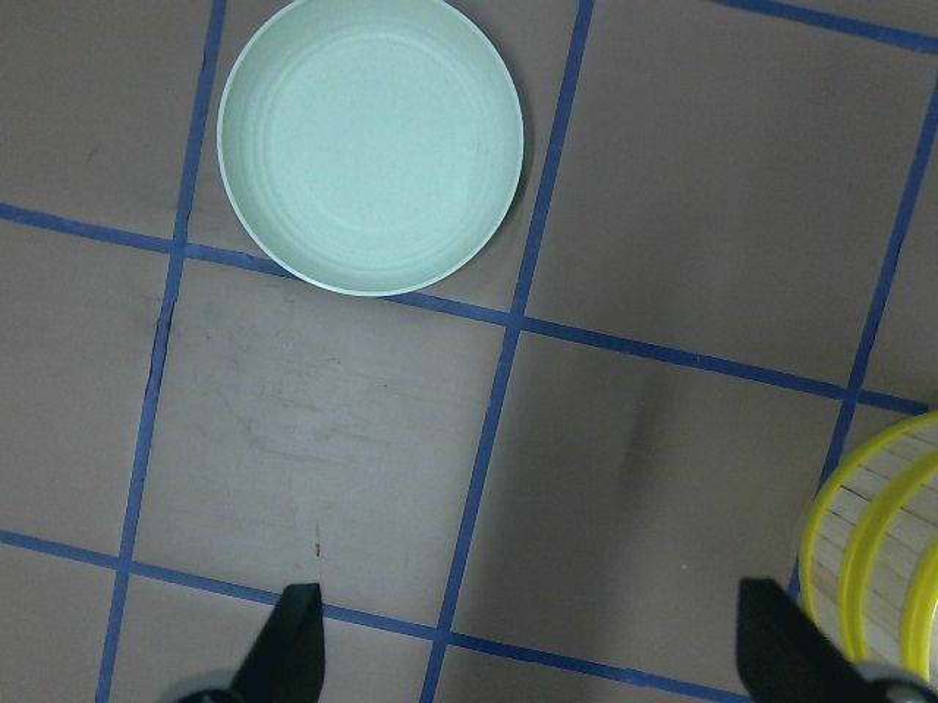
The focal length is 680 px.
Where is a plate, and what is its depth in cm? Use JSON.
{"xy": [373, 131], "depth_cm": 46.2}
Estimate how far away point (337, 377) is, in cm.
48.5
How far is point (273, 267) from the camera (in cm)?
47.7
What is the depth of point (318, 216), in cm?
46.8
